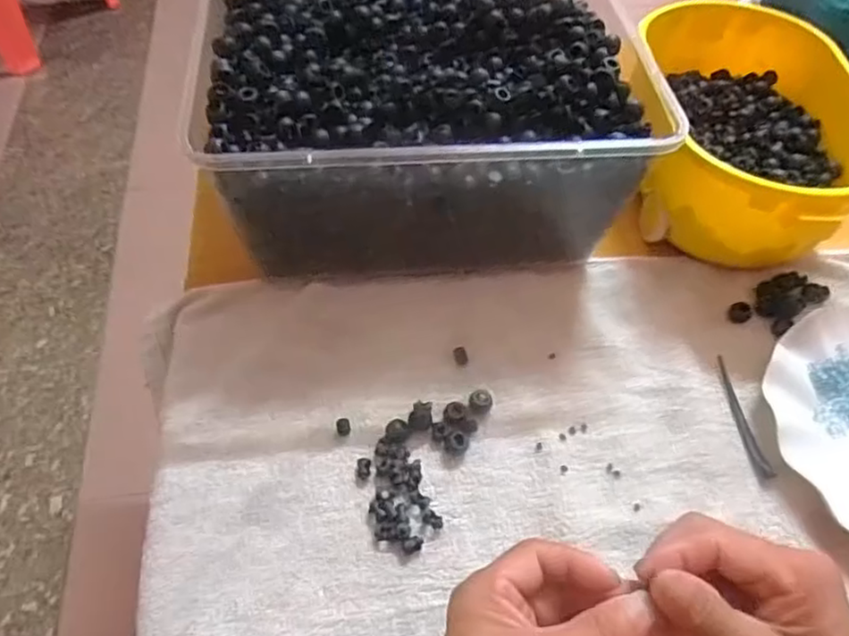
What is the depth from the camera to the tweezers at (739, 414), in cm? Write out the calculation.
Opposite edges: (717, 360), (770, 478)
True size across the view ≈ 8.7 cm
Apparent size = √((770 - 717)² + (478 - 360)²) = 129 px
Focal length ≈ 650 px
Depth = focal length · true size / apparent size = 650 · 8.7 / 129 = 43.8 cm
